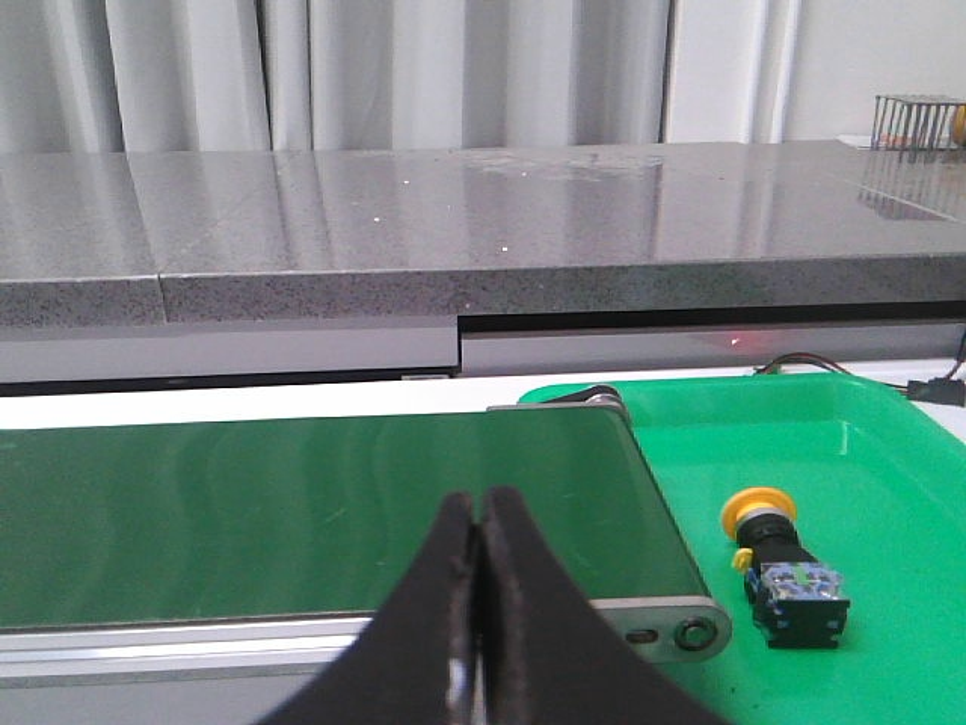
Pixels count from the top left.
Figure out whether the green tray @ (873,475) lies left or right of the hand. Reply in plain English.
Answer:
I'd say right.
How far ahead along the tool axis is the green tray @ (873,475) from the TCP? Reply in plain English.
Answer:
31.3 cm more.
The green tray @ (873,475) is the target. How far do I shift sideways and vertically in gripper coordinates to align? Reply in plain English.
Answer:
It's 24.1 cm to the right and 16.9 cm down.
